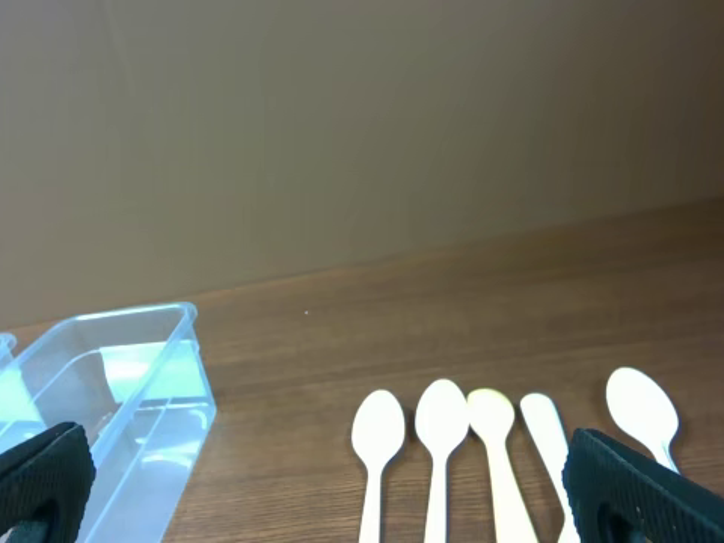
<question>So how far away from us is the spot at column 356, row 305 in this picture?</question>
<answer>53.2 cm.</answer>
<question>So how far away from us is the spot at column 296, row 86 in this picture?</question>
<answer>52.5 cm.</answer>
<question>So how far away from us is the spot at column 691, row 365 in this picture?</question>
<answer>37.0 cm.</answer>
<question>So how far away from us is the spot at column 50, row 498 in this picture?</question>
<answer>7.8 cm.</answer>
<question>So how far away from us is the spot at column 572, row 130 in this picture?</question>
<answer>57.0 cm.</answer>
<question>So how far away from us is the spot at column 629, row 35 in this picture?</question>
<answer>52.9 cm.</answer>
